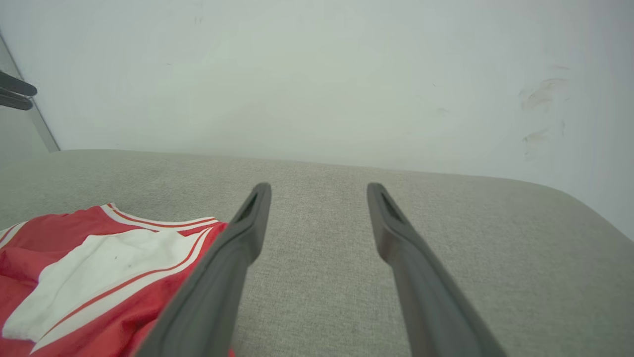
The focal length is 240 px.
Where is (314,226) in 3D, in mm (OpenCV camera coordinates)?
(-2, 58, 281)

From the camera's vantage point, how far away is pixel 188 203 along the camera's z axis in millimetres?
321

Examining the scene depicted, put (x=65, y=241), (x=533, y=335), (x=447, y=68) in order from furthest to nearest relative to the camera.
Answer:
(x=447, y=68), (x=65, y=241), (x=533, y=335)

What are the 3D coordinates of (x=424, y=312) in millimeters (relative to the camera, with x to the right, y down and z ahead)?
(27, 34, 60)

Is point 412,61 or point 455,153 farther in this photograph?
point 455,153

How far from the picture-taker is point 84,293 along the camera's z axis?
0.561 feet

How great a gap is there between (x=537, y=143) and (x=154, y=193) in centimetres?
75.3

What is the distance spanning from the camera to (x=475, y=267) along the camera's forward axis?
0.236m

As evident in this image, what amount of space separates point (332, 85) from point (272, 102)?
15.2cm

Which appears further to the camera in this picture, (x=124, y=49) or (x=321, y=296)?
(x=124, y=49)

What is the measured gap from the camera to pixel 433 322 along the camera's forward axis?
5.8cm

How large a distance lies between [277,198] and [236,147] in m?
0.388

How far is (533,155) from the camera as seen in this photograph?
0.536m

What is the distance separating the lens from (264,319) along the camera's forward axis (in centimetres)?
19.0

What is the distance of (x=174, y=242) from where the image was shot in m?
0.235

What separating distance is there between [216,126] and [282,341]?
0.586 meters

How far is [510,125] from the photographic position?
0.518m

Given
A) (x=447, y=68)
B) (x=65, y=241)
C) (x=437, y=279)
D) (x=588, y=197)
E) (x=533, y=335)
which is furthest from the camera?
(x=588, y=197)

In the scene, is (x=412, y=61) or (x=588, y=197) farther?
(x=588, y=197)

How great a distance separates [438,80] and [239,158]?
439 millimetres

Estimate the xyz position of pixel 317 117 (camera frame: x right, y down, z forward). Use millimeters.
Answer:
(2, -144, 587)

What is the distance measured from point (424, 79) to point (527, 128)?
9.94 inches

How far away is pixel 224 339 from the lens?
0.062 meters
